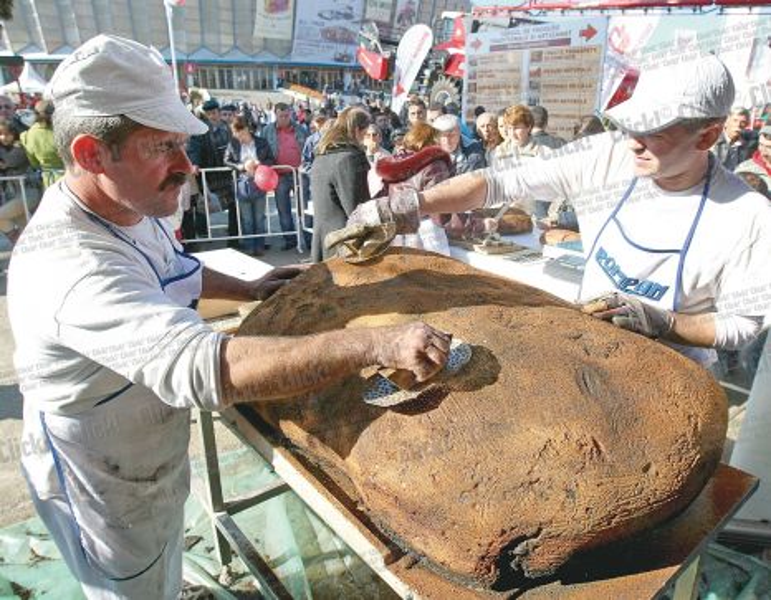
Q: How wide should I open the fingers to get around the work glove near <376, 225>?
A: about 0.4 feet
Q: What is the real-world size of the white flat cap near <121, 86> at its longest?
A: about 0.9 feet
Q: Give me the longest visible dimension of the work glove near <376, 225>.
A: about 0.8 feet
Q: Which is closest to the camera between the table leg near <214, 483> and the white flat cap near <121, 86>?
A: the white flat cap
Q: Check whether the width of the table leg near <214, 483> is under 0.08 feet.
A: no
